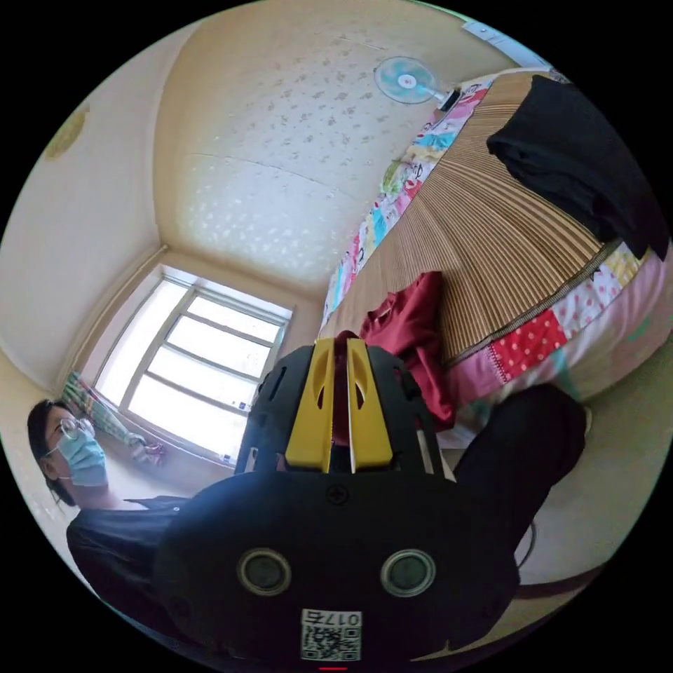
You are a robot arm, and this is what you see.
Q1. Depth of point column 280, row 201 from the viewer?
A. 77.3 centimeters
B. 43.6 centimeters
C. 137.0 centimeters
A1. C

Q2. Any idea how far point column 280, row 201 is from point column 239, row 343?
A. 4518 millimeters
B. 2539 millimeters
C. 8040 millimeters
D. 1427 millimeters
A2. D

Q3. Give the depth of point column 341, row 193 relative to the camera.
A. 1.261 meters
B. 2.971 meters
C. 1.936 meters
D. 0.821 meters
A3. A

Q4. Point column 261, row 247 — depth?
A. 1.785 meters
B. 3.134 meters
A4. A

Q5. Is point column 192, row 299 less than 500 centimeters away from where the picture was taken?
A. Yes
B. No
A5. A

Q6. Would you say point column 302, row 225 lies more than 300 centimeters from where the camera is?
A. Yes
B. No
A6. B

